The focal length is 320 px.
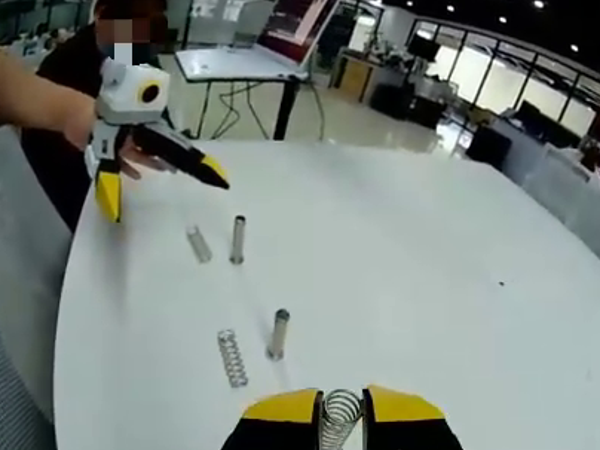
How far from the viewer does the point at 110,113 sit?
27.0cm

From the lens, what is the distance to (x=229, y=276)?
1.101ft

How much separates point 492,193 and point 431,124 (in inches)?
177.02

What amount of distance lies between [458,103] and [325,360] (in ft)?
18.960

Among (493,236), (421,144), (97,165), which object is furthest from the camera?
(421,144)

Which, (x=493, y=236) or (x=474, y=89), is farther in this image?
(x=474, y=89)

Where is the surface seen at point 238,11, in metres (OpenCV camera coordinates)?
(-1.092, -3.522, 4.236)

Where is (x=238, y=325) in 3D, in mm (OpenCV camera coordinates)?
(-60, 94, 284)

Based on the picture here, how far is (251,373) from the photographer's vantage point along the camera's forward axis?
0.245m

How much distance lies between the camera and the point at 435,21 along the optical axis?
4.898m

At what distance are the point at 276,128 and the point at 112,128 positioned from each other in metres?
0.698

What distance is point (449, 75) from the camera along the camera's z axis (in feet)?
16.487

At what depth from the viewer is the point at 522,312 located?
374 millimetres

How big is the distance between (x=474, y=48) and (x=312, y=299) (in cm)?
624.3

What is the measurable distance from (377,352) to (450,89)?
564.9 cm

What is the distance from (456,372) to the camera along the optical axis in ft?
0.900

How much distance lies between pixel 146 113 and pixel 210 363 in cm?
26.9

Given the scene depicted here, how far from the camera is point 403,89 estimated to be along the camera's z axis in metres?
4.483

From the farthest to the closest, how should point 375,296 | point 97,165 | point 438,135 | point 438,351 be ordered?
point 438,135
point 375,296
point 438,351
point 97,165

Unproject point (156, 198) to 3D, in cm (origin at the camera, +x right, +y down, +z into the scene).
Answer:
(-21.3, -4.3, 43.3)

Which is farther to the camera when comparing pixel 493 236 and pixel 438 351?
pixel 493 236

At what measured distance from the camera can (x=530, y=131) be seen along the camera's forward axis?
11.964ft

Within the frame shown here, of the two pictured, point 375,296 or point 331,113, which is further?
point 331,113
